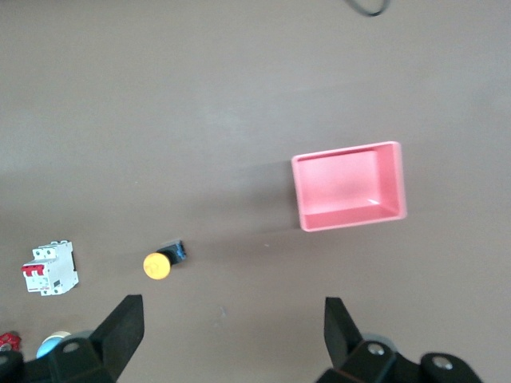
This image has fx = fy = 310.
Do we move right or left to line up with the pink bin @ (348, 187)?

right

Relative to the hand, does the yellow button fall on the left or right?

left

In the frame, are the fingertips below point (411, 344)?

no

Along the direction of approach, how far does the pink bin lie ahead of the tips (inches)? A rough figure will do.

13

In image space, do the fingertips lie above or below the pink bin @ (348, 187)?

below

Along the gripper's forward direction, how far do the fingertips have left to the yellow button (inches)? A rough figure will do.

11

